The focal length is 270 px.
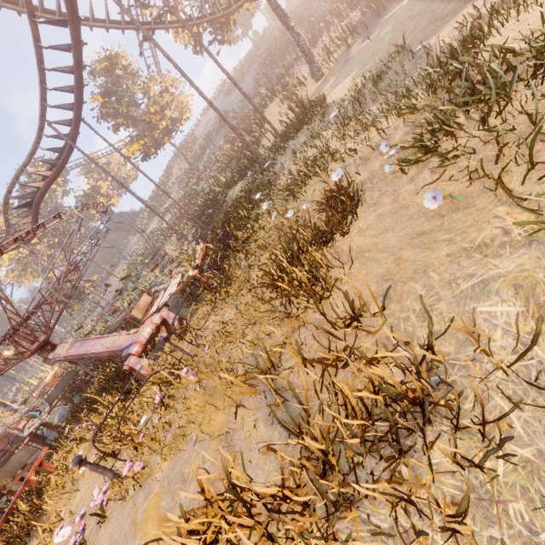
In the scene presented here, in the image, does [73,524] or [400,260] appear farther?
[73,524]

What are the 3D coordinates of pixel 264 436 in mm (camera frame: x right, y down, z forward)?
(-79, 1607, 2672)

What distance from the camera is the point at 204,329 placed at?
229 inches

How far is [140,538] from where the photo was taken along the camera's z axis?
2.92 metres

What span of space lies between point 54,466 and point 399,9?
903 inches

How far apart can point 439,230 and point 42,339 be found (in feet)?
37.0

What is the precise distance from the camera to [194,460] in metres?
3.11

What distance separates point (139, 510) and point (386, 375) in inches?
138

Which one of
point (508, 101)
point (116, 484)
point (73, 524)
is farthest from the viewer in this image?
point (73, 524)

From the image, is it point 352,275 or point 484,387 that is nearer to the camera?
point 484,387

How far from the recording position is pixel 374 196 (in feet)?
15.5

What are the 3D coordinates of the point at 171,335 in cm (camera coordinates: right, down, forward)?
(-272, 171, 735)

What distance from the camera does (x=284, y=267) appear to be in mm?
4395

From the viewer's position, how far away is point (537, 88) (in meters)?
2.47

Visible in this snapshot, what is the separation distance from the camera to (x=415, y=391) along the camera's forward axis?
73.2 inches

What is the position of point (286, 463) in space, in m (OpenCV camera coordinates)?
(0.12, 1.62, 2.31)

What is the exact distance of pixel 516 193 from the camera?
2238mm

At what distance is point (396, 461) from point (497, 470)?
0.55 m

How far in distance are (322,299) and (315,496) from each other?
1.80 metres

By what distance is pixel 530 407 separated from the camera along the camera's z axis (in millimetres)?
1599

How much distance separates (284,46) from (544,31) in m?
43.5

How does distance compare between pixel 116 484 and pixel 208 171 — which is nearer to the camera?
pixel 116 484

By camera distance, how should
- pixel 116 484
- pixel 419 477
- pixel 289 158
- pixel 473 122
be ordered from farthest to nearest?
pixel 289 158 > pixel 116 484 > pixel 473 122 > pixel 419 477
